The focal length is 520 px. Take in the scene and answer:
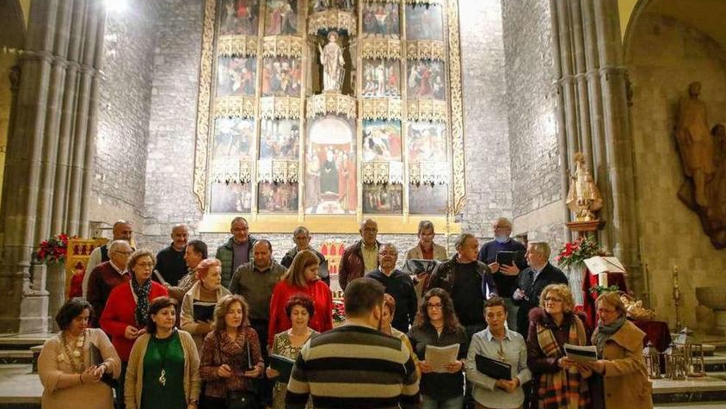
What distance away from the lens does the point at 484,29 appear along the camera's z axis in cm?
1396

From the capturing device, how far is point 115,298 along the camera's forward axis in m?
4.00

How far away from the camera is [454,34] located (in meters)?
13.9

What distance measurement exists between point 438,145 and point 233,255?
8.68m

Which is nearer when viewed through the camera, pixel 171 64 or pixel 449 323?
pixel 449 323

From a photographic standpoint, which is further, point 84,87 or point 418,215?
point 418,215

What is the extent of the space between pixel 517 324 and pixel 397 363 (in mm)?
3176

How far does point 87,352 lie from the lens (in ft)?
11.8

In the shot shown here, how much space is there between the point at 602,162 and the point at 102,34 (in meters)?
9.15

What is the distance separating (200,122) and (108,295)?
31.3 feet

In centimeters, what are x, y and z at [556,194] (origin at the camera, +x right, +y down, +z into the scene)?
(379, -20, 1018)

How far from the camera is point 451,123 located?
13.4m

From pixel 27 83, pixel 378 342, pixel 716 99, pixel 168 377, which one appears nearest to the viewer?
pixel 378 342

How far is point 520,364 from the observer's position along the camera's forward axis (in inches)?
152

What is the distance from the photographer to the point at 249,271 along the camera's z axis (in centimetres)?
460

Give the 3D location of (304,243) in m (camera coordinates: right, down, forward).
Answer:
(-0.61, 0.40, 5.37)

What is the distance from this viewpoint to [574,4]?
9.37 metres

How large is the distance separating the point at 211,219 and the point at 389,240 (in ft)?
14.2

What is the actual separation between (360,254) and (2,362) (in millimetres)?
4982

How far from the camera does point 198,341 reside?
4.18m

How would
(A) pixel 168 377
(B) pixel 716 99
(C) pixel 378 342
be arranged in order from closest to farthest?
(C) pixel 378 342 → (A) pixel 168 377 → (B) pixel 716 99

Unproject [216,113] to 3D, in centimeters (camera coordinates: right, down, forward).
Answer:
(-369, -229, 1314)

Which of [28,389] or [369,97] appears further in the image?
[369,97]
